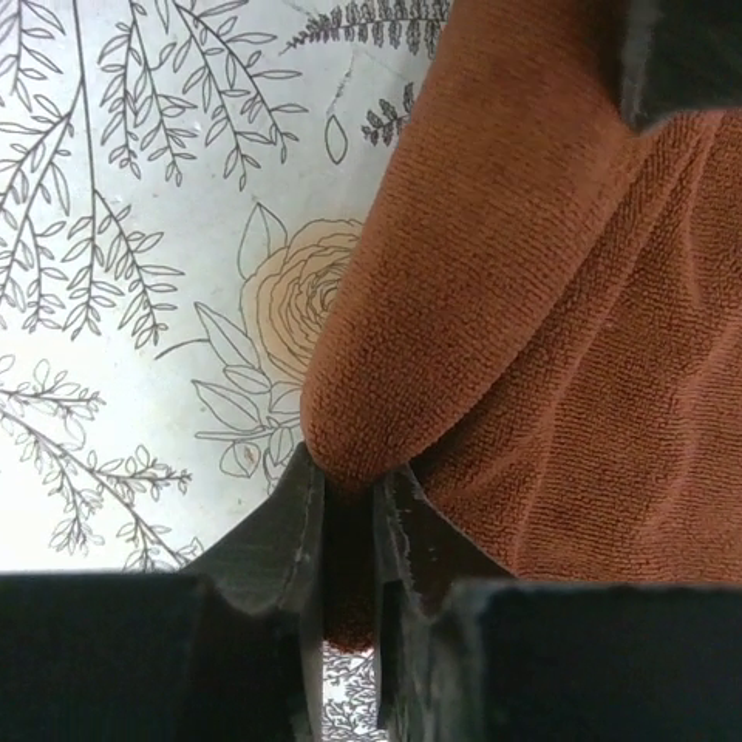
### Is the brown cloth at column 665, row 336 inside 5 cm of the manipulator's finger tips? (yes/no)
No

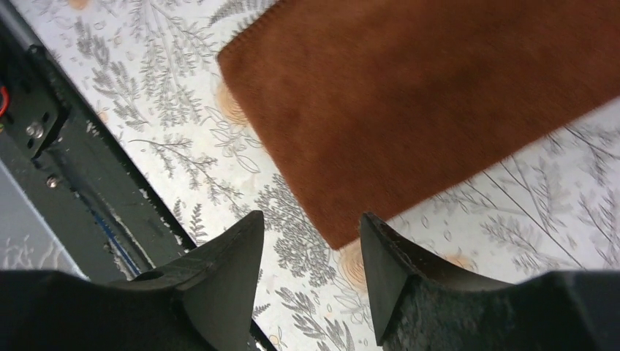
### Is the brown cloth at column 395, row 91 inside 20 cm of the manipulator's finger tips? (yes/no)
Yes

